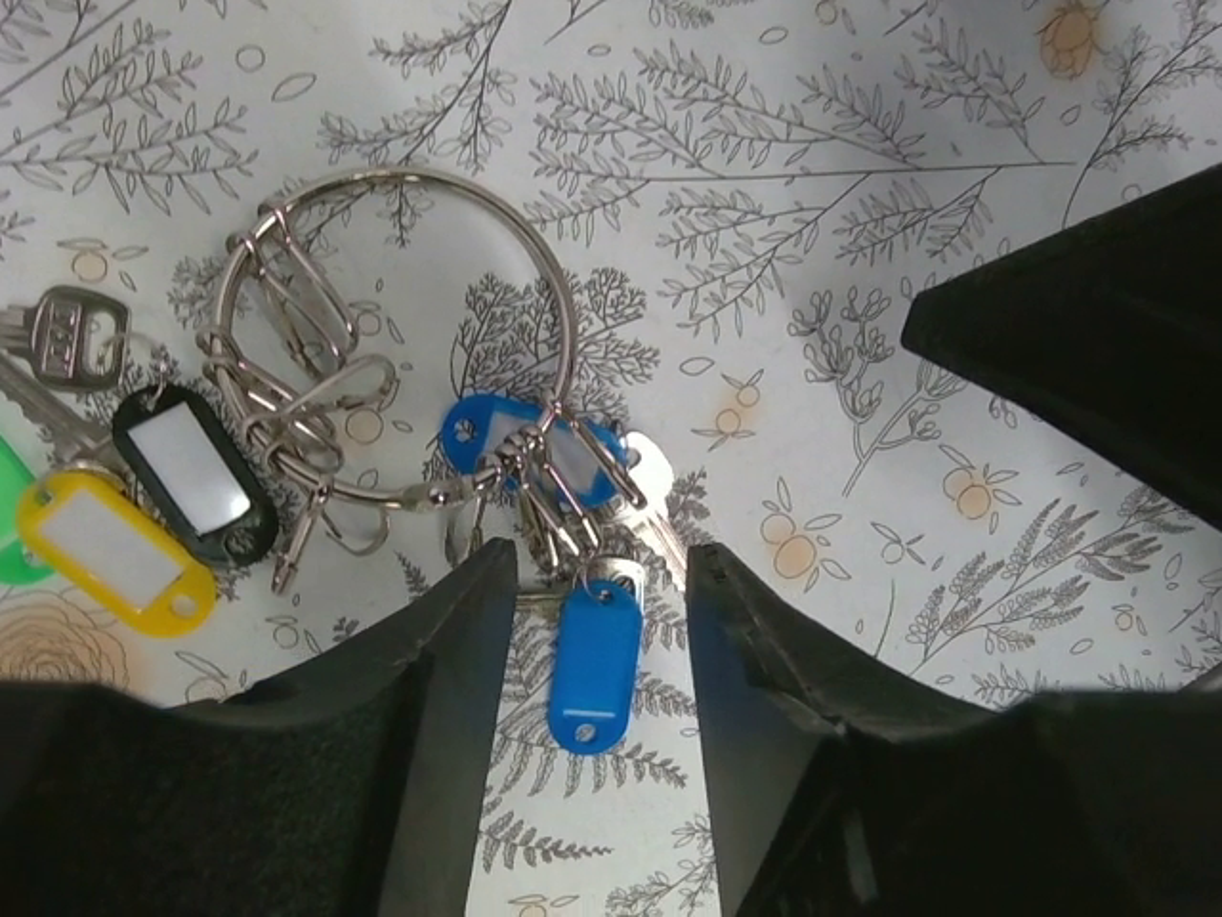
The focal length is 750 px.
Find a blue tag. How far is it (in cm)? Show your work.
Position in the image: (592, 660)
Endpoints: (582, 753), (609, 577)
Apparent size = √((609 − 582)² + (753 − 577)²) = 178 px
Physical size ≈ 5.0 cm
Distance = focal length × physical size ÷ apparent size = 750 × 5.0 ÷ 178 = 21.1 cm
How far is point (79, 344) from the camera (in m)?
0.174
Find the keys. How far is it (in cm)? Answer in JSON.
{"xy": [67, 344], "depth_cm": 17.4}
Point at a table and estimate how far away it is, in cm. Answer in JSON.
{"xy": [917, 115], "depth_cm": 20.5}
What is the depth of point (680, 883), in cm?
21.5
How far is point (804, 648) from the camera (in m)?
0.091
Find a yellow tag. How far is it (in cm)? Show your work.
Position in the image: (115, 556)
Endpoints: (36, 485), (202, 623)
Apparent size = √((202 − 36)² + (623 − 485)²) = 216 px
Physical size ≈ 4.9 cm
Distance = focal length × physical size ÷ apparent size = 750 × 4.9 ÷ 216 = 17.0 cm
